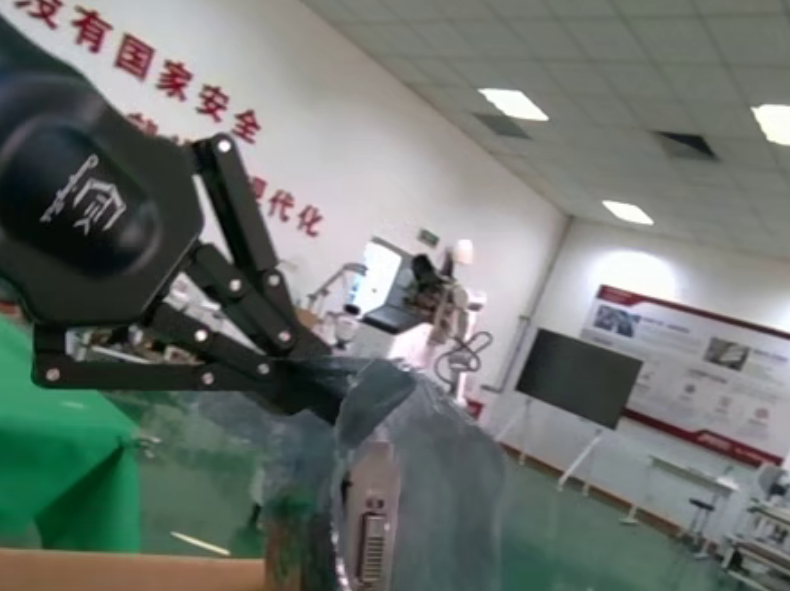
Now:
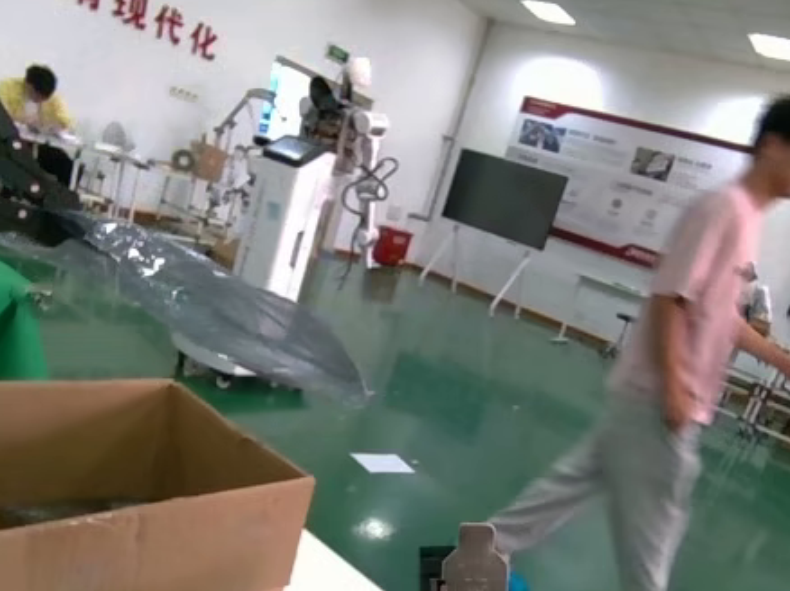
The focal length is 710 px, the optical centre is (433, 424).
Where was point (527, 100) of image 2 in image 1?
[603, 288]
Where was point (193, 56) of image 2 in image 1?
[298, 232]
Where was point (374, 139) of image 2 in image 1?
[471, 314]
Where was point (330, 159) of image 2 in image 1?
[427, 329]
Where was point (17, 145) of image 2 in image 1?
[274, 280]
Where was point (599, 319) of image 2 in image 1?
[671, 503]
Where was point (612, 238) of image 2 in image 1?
[685, 423]
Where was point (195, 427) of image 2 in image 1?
out of view
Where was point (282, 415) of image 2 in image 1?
hidden
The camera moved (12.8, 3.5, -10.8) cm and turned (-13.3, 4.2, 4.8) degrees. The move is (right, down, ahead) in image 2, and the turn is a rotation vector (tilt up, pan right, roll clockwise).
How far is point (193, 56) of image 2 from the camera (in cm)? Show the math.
In image 1: (298, 232)
Lens distortion: small
With the camera's turn undone = (298, 232) rotated by (13.3, -4.2, -4.8) degrees = (202, 50)
Parallax in x = 202 - 193 = 9 px, too small to triangulate
Depth: about 626.1 cm
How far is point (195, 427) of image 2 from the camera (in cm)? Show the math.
In image 1: out of view, so can't triangulate
Depth: about 75.5 cm
